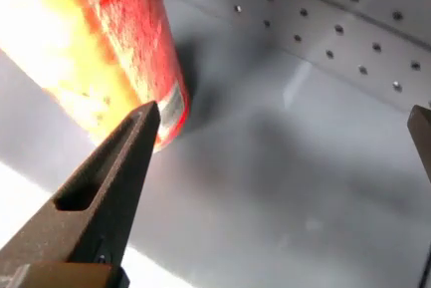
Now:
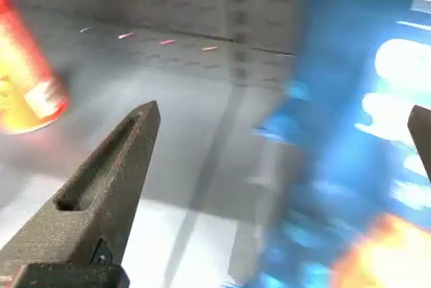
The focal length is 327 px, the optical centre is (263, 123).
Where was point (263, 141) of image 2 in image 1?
out of view
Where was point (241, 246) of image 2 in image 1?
out of view
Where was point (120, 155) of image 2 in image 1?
on the gripper
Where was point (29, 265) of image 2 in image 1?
on the gripper
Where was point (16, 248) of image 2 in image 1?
on the gripper
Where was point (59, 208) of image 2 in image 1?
on the gripper
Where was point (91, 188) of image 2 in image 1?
on the gripper
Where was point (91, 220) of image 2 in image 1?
on the gripper
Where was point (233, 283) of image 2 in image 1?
out of view
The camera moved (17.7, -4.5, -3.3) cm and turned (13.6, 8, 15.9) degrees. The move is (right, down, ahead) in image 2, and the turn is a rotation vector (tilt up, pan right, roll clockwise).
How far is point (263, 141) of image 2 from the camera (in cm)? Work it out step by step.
Same point in image 1: out of view, so can't triangulate
Estimated depth ≈ 36.6 cm
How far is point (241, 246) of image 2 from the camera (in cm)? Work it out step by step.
Same point in image 1: out of view, so can't triangulate
Estimated depth ≈ 27.9 cm
